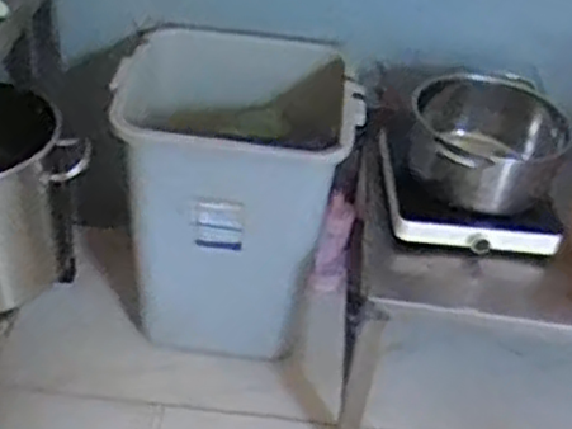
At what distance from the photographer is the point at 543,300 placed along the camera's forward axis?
1.46m

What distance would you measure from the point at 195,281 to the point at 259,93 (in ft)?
1.28

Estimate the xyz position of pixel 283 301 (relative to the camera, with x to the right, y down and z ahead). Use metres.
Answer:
(-0.005, 0.154, 1.603)

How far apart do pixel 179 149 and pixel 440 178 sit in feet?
1.40

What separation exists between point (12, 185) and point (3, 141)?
26.7 cm

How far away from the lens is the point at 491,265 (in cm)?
146.1

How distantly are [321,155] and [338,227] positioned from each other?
36.1 cm

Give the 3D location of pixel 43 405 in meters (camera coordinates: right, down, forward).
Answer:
(-0.414, 0.327, 1.529)

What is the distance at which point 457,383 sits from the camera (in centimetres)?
162.0

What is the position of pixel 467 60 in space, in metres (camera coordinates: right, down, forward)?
(0.353, -0.300, 1.776)

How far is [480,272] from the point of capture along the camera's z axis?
146.5cm

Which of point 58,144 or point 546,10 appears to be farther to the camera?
point 546,10

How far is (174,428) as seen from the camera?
1544 mm

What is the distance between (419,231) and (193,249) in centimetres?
38.6

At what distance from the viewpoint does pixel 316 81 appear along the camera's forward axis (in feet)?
5.24

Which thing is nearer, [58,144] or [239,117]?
[58,144]

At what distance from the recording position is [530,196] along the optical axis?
4.750ft

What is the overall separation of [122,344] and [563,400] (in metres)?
0.81

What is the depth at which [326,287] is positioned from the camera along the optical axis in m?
1.84

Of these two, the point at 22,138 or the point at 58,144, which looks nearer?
the point at 58,144

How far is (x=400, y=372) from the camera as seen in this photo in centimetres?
159.8
